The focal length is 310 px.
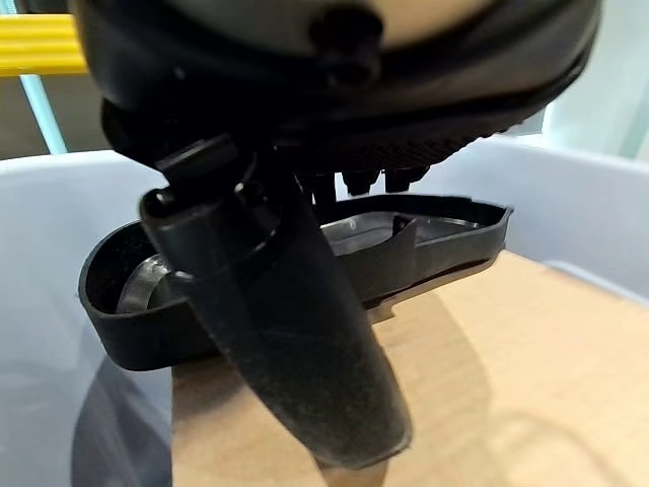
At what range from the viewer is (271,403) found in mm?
75

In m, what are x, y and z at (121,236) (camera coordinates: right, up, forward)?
(-0.109, 0.007, 0.166)

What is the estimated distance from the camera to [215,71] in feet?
0.162

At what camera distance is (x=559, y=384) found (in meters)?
0.110

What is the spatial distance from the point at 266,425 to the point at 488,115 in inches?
4.17

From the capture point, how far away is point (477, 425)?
101 mm

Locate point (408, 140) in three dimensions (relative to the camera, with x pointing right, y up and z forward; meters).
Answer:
(0.019, 0.025, 0.069)

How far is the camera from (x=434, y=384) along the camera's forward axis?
115 millimetres

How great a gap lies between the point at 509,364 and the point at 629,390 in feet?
0.123

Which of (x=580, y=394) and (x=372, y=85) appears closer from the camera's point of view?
(x=372, y=85)

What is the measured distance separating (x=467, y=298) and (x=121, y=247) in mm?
182

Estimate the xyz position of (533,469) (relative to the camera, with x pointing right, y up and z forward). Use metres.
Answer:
(0.060, -0.063, 0.088)

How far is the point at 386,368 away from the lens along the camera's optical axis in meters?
0.083

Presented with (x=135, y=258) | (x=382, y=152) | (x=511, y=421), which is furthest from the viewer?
(x=135, y=258)

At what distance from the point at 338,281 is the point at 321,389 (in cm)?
2.5

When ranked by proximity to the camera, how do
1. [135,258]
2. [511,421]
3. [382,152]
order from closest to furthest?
[382,152], [511,421], [135,258]

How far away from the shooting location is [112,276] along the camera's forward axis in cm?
15.5

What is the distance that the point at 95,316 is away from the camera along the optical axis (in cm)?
10.9

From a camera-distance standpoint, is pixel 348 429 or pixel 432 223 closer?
pixel 348 429

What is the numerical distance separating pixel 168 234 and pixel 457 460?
0.334 feet

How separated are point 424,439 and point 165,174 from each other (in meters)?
0.105

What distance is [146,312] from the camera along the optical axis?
0.348ft
